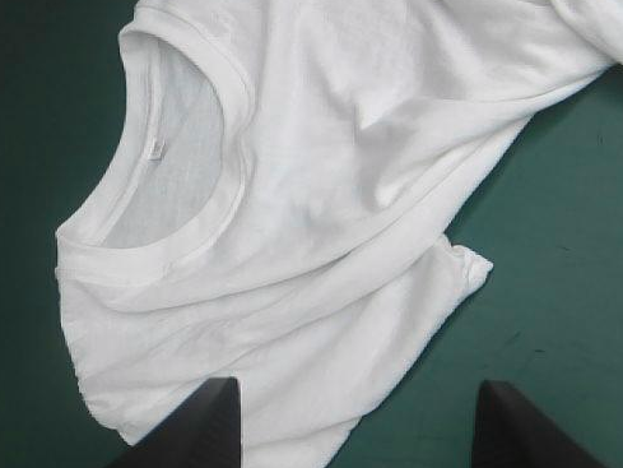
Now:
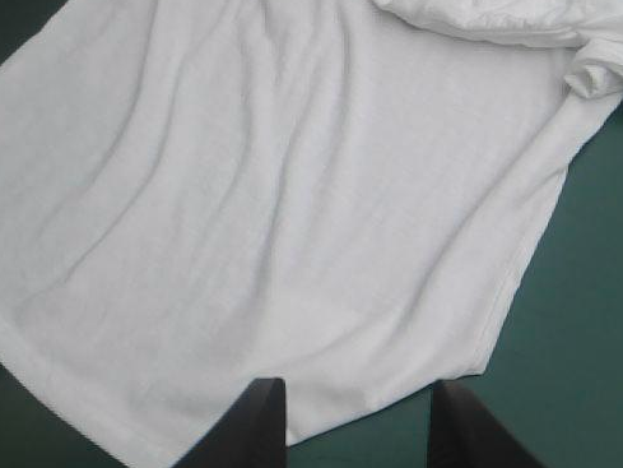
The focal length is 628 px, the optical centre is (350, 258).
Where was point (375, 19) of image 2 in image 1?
out of view
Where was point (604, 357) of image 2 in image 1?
out of view
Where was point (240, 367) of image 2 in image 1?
[329, 338]
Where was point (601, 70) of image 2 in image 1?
out of view
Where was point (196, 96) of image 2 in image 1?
[270, 34]
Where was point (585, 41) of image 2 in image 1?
out of view
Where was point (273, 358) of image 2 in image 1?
[364, 327]
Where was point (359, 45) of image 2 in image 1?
out of view
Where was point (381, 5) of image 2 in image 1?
out of view
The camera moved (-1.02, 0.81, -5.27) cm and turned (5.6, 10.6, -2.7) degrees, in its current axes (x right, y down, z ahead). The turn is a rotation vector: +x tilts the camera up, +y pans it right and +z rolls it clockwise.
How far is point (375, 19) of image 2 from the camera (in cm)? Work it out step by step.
In image 1: out of view, so can't triangulate
Estimated depth ~ 46.9 cm
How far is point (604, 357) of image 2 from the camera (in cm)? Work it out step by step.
In image 1: out of view, so can't triangulate
Estimated depth ~ 37.3 cm
